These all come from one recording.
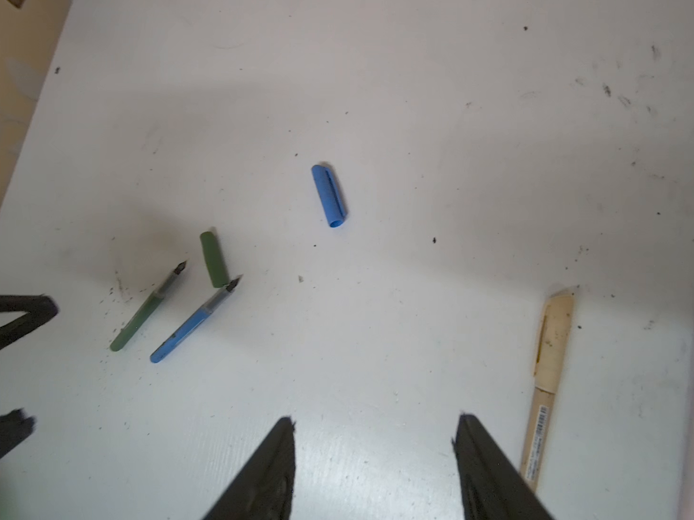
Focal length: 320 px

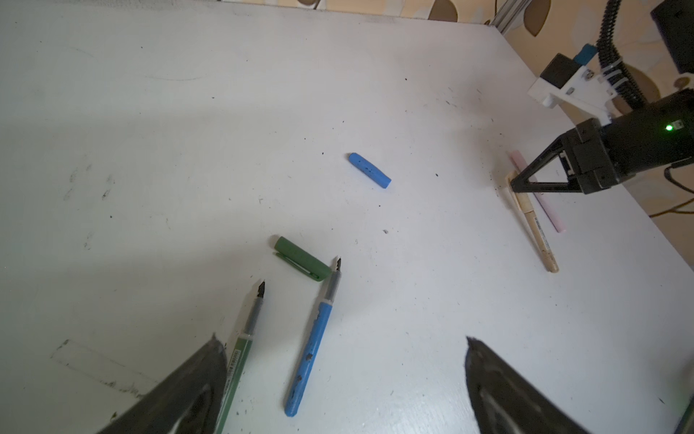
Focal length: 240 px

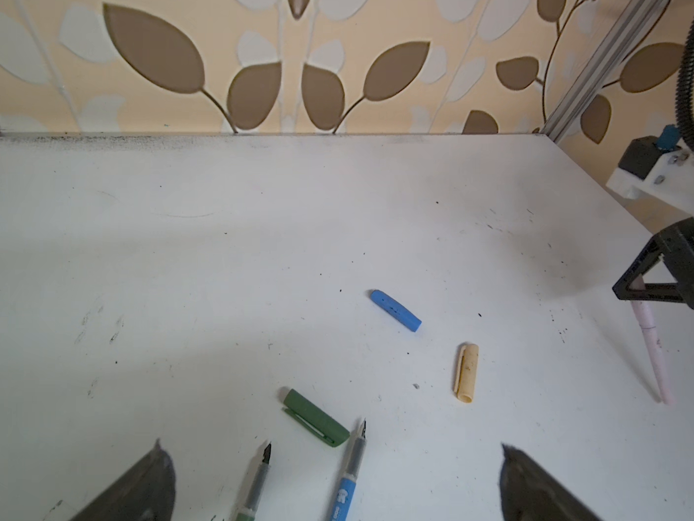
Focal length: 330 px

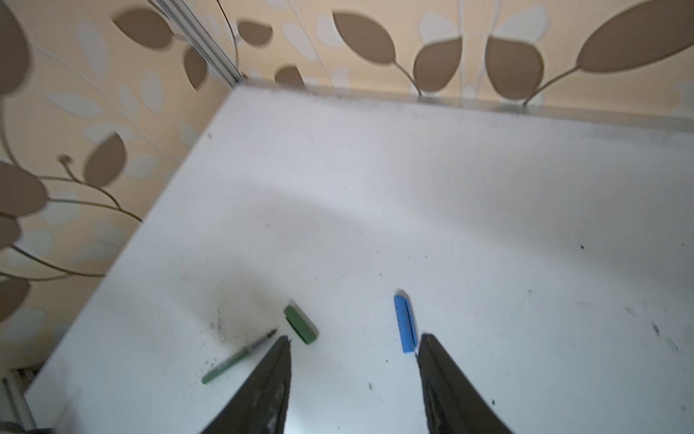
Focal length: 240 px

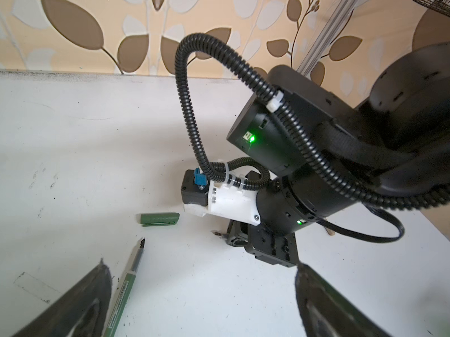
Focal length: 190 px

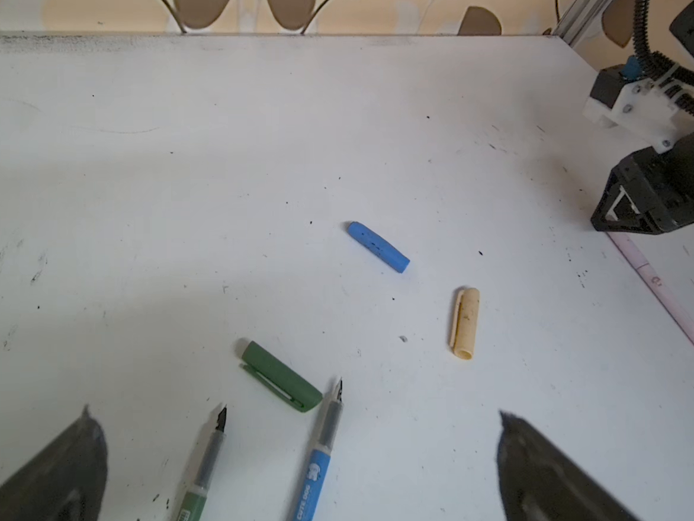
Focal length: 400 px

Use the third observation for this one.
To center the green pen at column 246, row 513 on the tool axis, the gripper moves 5.9 cm left and 13.9 cm down.
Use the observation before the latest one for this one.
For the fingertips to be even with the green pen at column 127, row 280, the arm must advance 8.7 cm.
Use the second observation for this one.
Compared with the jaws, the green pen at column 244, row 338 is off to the left.
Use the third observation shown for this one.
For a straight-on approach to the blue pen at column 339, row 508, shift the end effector 0.3 cm right and 14.9 cm down.
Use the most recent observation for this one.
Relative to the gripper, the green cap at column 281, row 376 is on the left.
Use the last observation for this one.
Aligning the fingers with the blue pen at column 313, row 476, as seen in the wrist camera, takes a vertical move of 14.1 cm down.
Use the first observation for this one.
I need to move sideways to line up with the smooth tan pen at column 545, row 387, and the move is 11.0 cm right.
